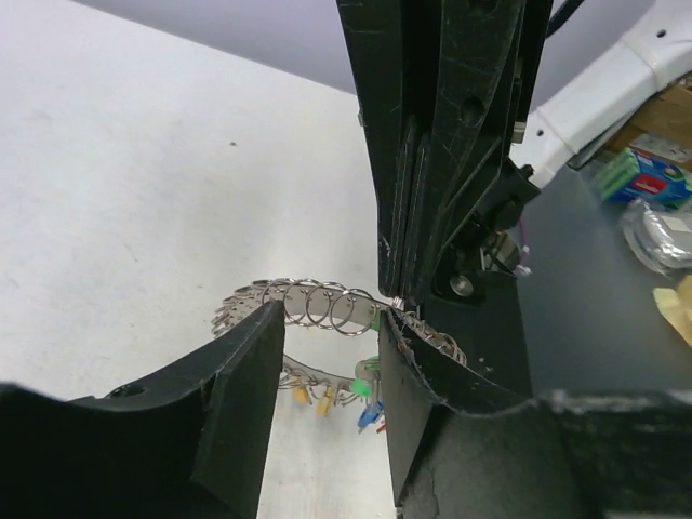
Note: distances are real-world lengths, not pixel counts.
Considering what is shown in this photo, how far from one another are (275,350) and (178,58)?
611 millimetres

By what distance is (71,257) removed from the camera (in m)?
0.410

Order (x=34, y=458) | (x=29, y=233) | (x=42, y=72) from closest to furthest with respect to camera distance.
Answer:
(x=34, y=458) → (x=29, y=233) → (x=42, y=72)

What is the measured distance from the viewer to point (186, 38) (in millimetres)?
680

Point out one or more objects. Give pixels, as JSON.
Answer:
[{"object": "coil", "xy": [321, 304]}]

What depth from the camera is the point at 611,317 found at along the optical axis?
1.918 ft

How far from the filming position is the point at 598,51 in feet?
2.120

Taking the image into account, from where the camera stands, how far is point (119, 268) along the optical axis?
0.418 meters

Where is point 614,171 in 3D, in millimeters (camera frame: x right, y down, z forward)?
(459, -158, 713)

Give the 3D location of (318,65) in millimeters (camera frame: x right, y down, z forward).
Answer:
(-42, -331, 704)

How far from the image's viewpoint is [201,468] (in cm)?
6.9

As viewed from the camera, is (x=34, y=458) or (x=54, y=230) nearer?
(x=34, y=458)

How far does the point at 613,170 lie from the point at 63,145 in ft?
2.667

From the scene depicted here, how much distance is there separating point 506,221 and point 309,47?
43.3 centimetres

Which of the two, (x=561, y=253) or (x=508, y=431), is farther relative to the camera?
(x=561, y=253)

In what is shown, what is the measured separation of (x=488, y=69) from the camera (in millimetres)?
131

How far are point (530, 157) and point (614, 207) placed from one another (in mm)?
406

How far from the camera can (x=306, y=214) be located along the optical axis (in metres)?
0.523
